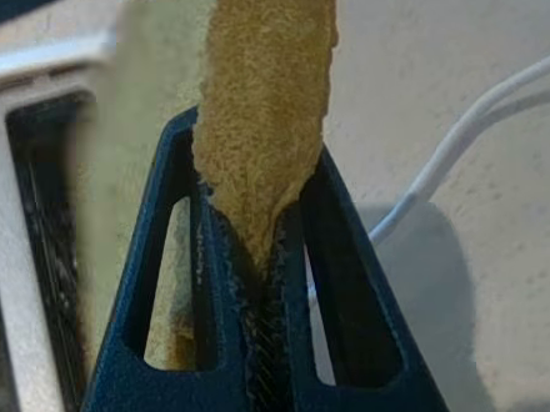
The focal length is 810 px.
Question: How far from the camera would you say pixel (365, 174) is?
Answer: 435 millimetres

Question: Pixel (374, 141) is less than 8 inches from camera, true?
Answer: No

